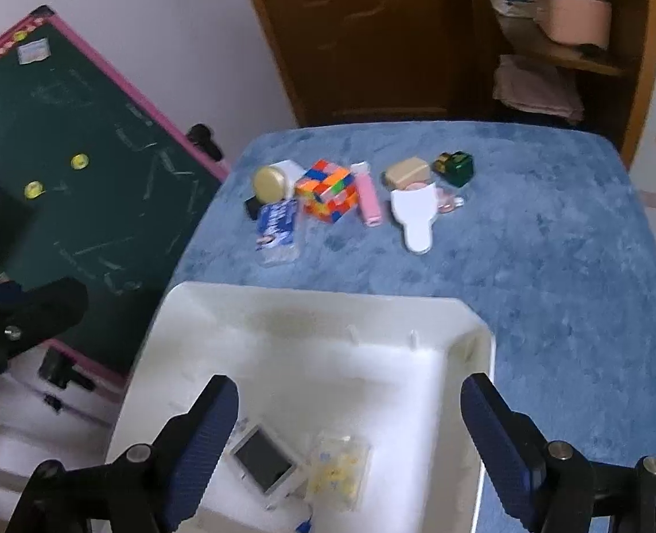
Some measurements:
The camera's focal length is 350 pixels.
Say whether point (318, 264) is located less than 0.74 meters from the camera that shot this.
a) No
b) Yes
b
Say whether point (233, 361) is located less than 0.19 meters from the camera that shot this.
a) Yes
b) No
b
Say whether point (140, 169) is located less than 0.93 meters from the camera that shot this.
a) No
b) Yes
b
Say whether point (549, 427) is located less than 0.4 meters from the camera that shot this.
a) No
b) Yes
b
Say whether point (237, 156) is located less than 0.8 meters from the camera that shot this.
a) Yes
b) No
b
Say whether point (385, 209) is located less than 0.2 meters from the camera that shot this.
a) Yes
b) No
b
